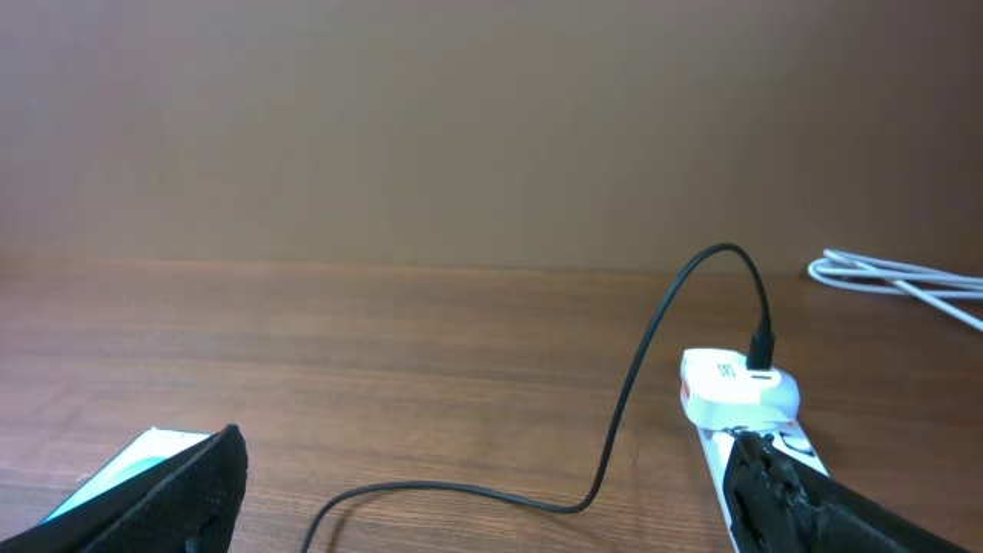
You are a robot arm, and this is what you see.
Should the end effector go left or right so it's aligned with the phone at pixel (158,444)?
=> left
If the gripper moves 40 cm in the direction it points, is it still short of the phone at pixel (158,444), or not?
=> No.
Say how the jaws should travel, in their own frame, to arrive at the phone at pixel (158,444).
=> Left by 23.6 cm, then down by 18.6 cm, then forward by 19.8 cm.
